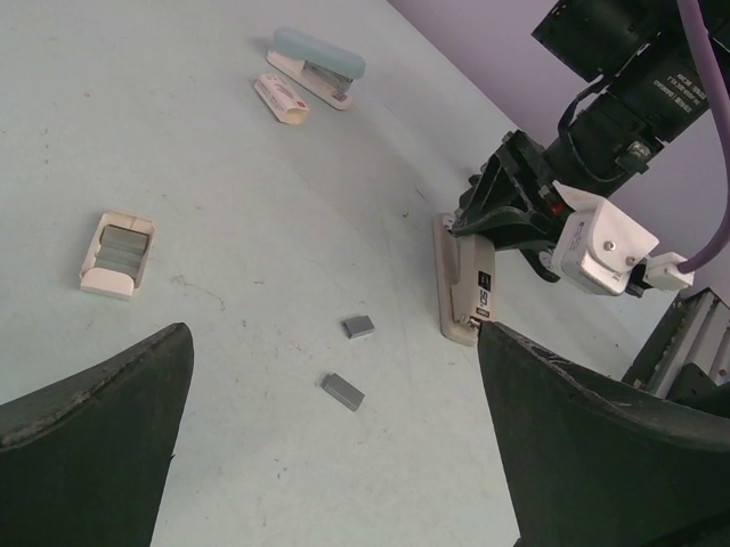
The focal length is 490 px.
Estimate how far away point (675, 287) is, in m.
0.290
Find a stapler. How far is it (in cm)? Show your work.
Position in the image: (322, 67)
Edges: (271, 50), (351, 83)
Span in pixels = √((351 - 271)² + (83 - 50)²) = 87 px
Actual span ≈ 9.4 cm
Distance = focal length · actual span / span in pixels = 490 · 9.4 / 87 = 52.9 cm
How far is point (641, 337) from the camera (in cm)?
53.5
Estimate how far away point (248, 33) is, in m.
0.557
